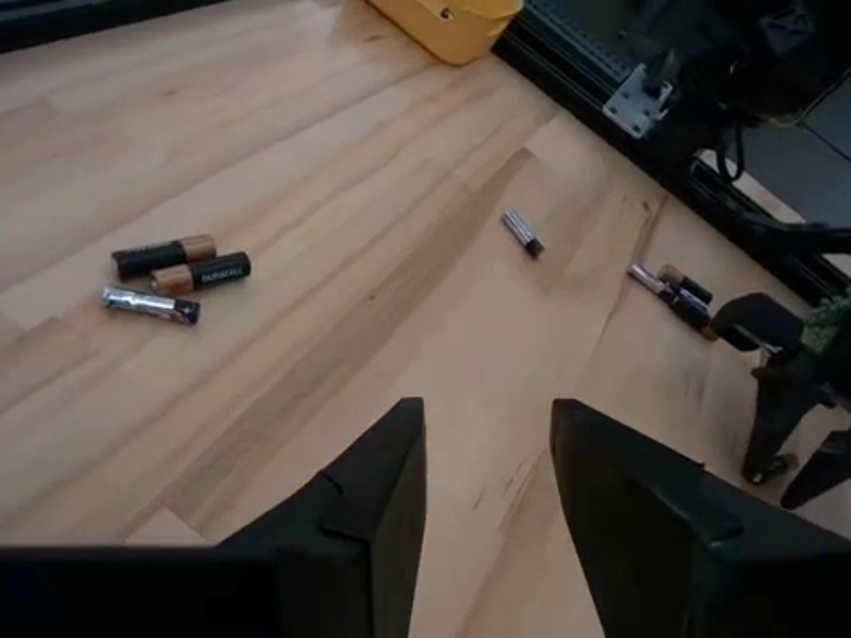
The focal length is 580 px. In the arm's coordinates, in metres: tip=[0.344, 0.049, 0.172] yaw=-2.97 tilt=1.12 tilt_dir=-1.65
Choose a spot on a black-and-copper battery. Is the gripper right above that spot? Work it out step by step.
Black-and-copper battery: pixel (139, 259)
Going straight down, the gripper lands at: (263, 624)
Gap right in the image ≈ -0.094 m
Gap up in the image ≈ 0.147 m
Image right, in the arm's axes = (cos(yaw), sin(yaw)) = (cos(-2.97), sin(-2.97)) = (-0.985, -0.171)
Image up, in the arm's axes = (-sin(yaw), cos(yaw)) = (0.171, -0.985)
Move = gap right · image right + gap up · image up = -0.094 · (-0.985, -0.171) + 0.147 · (0.171, -0.985) = (0.118, -0.129) m
Target = tip + move = (0.344, 0.049) + (0.118, -0.129) = (0.462, -0.080) m
Length of the move = √(0.118² + (-0.129)²) = 0.175 m
Lined up (within 0.02 m)? 0.175 ≥ 0.02, so no
